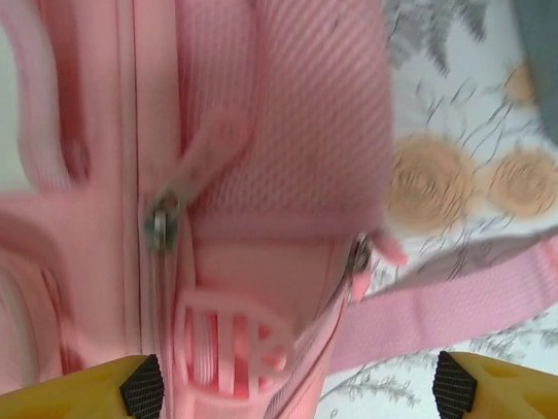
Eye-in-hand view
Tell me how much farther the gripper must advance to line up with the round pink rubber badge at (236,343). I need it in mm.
around 21mm
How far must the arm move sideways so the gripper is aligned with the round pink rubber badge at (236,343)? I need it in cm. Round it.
left: 2cm
